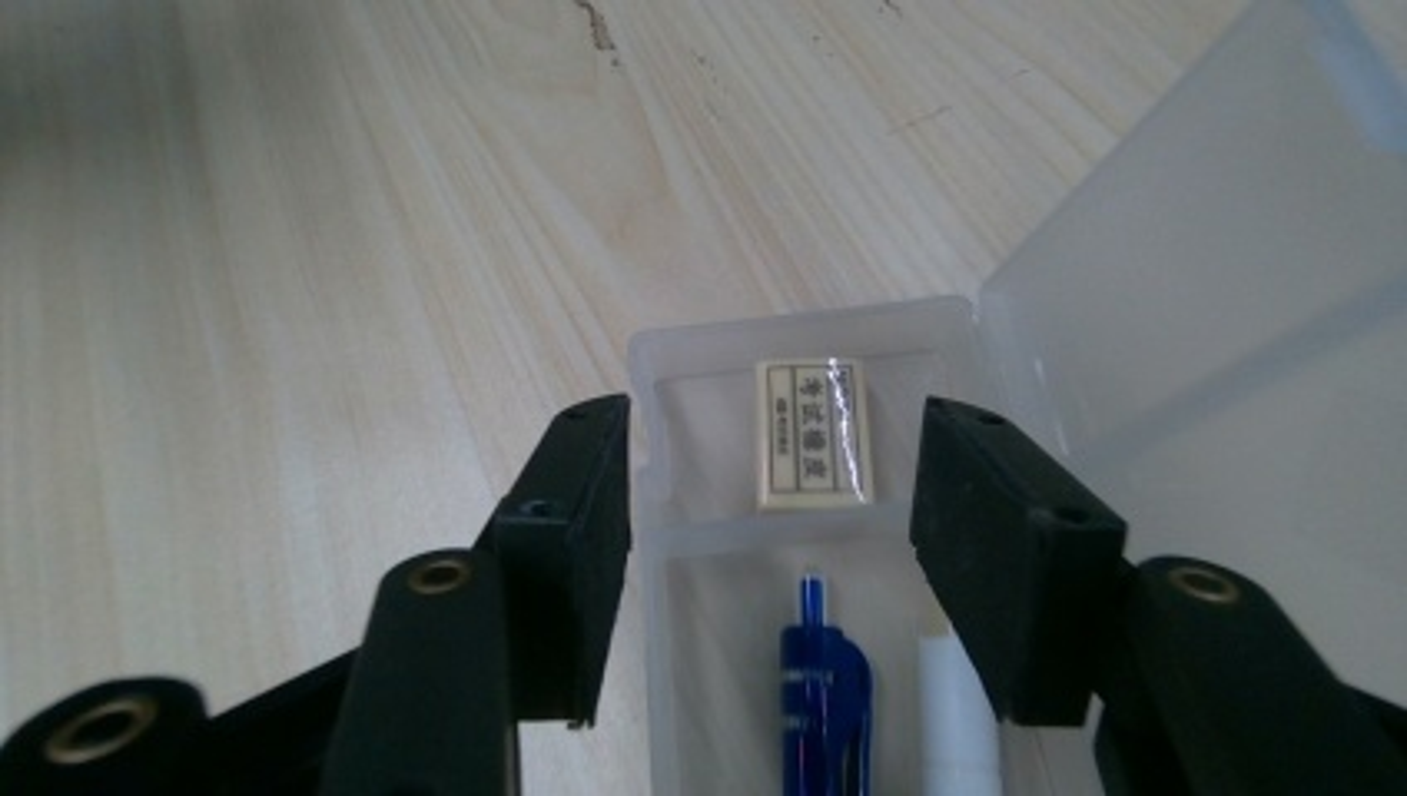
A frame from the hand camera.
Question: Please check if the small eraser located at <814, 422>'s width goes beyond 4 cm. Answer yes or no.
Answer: no

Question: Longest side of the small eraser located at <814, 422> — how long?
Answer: 3.1 cm

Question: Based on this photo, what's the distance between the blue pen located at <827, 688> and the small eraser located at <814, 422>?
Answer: 5.0 cm

